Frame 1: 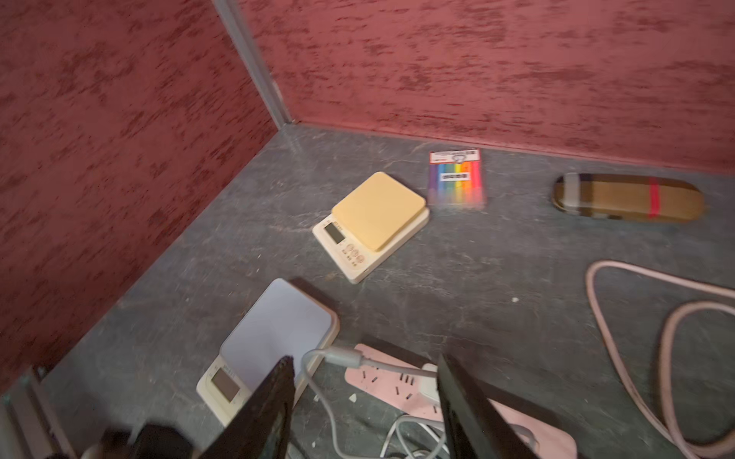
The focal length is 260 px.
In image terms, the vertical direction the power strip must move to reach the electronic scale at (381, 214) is up.
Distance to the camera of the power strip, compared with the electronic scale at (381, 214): closer.
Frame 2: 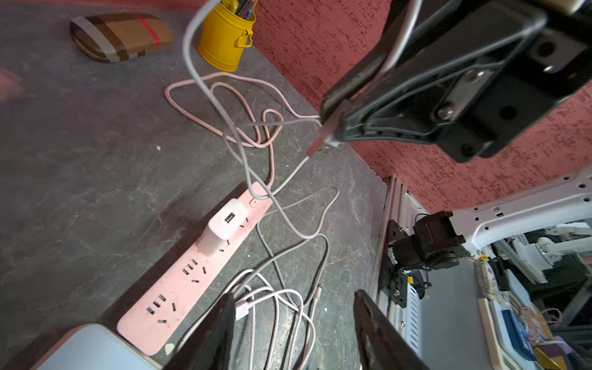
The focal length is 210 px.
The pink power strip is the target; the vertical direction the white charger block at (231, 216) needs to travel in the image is down.
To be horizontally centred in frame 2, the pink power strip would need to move right.
